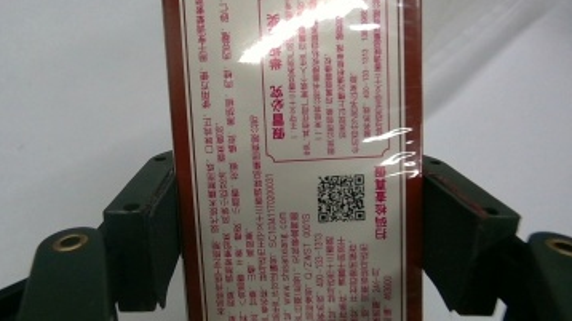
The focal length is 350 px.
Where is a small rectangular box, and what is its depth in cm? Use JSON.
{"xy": [294, 34], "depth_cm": 7.0}
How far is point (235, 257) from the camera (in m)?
0.075
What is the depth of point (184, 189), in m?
0.075
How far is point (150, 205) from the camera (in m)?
0.066
